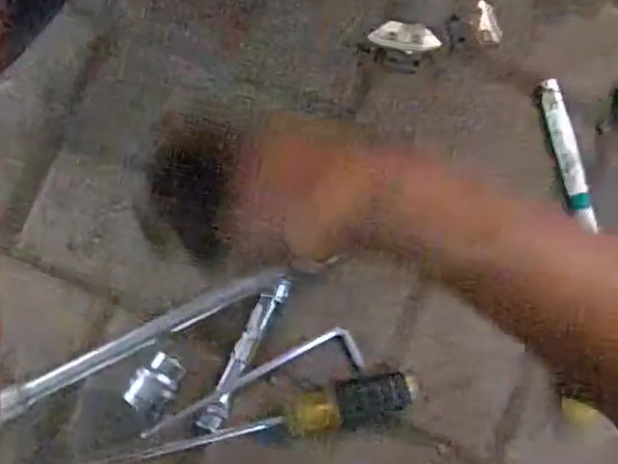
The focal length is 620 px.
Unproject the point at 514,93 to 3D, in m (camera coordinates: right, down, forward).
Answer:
(0.179, -0.121, 0.556)

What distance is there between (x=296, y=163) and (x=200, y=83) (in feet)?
0.347

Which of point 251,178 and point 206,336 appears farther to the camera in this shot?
point 251,178

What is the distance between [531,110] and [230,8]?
10.85 inches

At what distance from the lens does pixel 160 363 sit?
0.455 m

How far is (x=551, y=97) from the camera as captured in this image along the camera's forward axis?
0.550 metres

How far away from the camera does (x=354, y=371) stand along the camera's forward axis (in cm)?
49.3

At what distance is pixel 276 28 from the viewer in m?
0.542

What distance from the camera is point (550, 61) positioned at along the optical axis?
56.6 cm

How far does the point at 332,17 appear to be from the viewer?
0.548 meters

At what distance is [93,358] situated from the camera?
18.21 inches

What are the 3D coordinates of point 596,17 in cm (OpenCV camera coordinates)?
(25.7, -19.2, 57.3)

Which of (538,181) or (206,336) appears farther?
(538,181)

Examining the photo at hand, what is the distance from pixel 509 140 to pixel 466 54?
8.4 centimetres

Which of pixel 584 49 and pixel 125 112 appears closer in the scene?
pixel 125 112

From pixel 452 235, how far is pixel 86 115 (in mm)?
323

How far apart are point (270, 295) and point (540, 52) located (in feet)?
1.063

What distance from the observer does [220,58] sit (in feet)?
1.747

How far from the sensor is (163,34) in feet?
1.716

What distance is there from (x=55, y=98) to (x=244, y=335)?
245 mm

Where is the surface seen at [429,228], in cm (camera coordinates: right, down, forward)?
(10.1, -0.3, 52.8)
